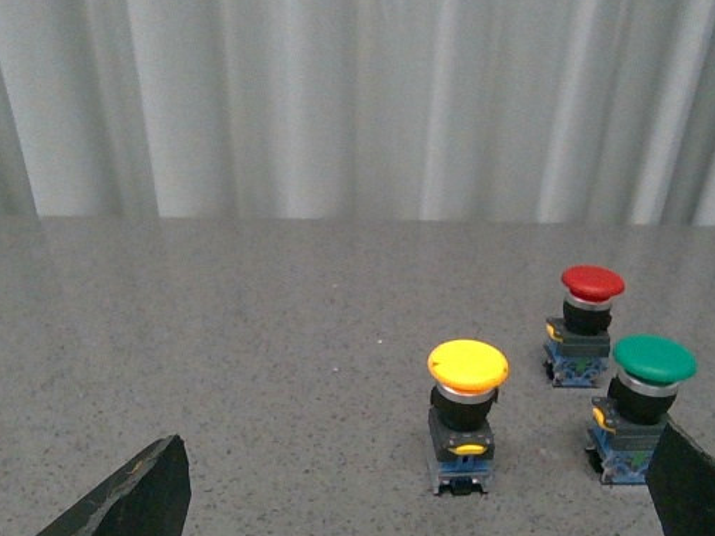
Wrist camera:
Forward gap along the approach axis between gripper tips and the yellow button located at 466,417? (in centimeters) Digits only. 14.0
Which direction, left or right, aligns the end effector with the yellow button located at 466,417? right
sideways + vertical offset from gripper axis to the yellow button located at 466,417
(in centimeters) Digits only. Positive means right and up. [4.4, -10.5]
